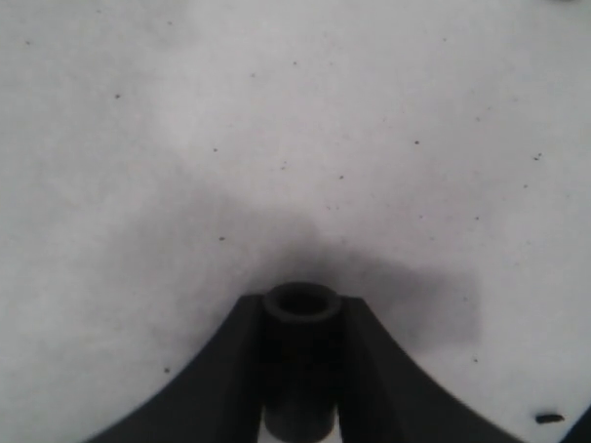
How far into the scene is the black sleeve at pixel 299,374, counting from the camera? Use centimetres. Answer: 10.4
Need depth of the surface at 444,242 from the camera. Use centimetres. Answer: 13.0
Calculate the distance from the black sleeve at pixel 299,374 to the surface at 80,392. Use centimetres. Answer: 4.8
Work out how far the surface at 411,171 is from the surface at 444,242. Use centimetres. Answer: 2.1
